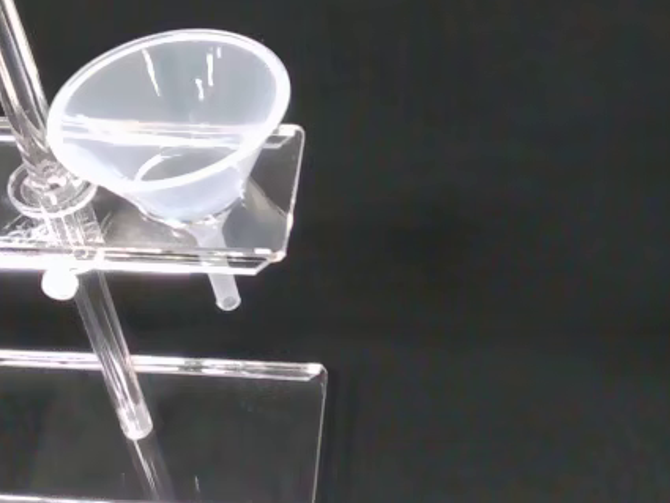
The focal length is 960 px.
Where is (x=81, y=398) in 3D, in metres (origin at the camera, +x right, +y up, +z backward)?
(-0.141, -0.082, -0.528)

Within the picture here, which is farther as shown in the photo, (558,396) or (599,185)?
(599,185)

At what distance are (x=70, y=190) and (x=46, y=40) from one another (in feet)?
1.448

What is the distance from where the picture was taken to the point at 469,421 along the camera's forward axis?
1.681 ft

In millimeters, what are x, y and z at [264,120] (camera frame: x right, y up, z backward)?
(-26, 48, -350)

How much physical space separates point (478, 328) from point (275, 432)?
13.4cm

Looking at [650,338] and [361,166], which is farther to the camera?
[361,166]

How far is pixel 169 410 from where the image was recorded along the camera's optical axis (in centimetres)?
52.1

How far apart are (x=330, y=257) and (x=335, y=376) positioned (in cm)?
9.2

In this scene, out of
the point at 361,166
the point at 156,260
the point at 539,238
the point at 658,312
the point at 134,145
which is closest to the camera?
the point at 156,260

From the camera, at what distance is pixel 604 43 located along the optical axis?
742 millimetres

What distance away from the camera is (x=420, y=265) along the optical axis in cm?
59.1

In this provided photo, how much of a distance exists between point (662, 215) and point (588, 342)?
0.387ft

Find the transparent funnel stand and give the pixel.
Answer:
[24,437]

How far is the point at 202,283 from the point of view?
588 millimetres

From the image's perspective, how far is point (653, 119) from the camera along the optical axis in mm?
679

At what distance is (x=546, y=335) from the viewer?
21.73 inches

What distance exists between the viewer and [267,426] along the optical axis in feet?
1.680
